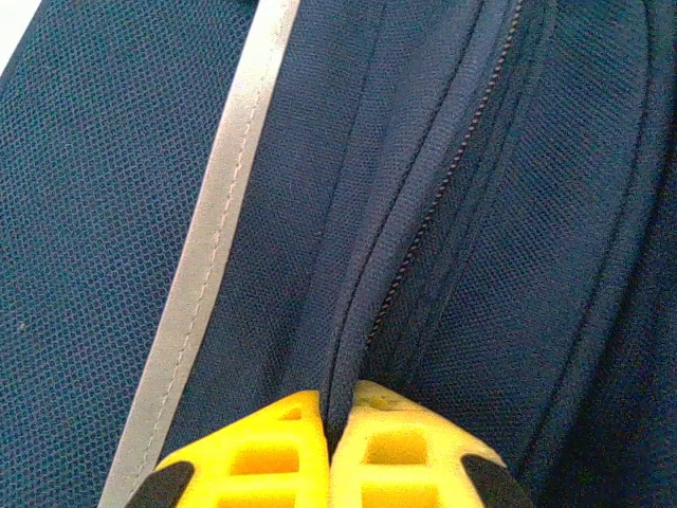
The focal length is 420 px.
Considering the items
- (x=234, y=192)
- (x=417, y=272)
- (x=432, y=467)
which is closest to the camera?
(x=432, y=467)

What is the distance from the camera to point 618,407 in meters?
0.10

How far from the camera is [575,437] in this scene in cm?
10.8

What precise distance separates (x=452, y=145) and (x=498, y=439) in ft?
0.24

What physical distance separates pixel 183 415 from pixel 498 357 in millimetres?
85

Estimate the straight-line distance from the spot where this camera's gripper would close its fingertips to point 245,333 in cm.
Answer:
3.6

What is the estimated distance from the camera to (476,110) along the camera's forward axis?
0.237 ft

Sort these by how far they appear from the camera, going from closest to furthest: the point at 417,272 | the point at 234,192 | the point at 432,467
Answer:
the point at 432,467, the point at 417,272, the point at 234,192

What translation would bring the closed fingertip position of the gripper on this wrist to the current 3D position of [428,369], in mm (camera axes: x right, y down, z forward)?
(22, -6, 9)

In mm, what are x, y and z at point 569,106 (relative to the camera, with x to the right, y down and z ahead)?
(62, -39, 108)

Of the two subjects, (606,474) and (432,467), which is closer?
(432,467)

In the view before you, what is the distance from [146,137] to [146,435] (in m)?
0.08

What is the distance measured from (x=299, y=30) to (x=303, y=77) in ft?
0.04

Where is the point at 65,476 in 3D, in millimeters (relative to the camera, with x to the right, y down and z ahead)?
(-68, 56, 104)

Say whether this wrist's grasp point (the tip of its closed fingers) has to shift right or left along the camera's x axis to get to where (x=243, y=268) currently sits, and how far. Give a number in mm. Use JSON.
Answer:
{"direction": "left", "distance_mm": 26}

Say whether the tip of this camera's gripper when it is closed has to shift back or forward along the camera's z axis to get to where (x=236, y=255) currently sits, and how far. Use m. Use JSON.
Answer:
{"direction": "forward", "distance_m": 0.022}

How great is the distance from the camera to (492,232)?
0.335 feet

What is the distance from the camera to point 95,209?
4.38 inches

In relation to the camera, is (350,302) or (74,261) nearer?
(350,302)

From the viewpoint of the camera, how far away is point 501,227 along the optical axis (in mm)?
103

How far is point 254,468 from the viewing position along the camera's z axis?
0.232ft

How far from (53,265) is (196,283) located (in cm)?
3.8

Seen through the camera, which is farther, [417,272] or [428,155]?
[417,272]

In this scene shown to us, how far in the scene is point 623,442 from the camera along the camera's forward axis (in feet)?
0.34

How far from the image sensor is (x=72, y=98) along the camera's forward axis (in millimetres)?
114

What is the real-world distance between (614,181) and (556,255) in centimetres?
2.4

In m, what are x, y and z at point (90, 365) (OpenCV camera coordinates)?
(-0.063, 0.029, 0.108)
